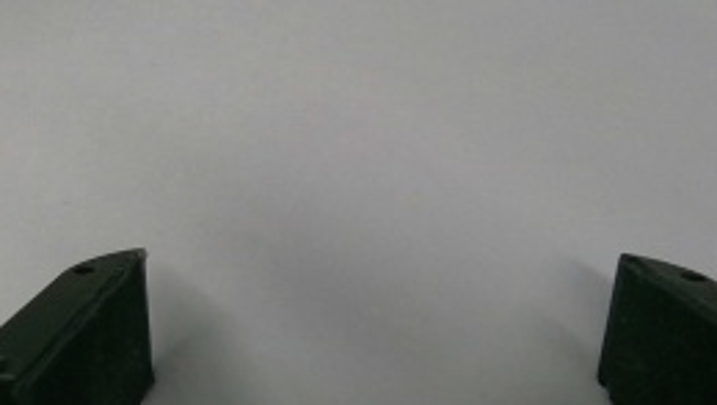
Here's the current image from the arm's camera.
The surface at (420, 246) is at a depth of 11.6 cm.
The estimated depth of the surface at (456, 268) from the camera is 11.4 cm.
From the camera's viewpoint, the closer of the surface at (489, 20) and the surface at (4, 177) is the surface at (4, 177).
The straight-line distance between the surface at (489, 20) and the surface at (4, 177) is 11.6 cm.
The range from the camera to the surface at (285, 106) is 13.3 cm.
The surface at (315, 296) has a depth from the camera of 10.9 cm.
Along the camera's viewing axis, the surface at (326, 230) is 11.7 cm out.
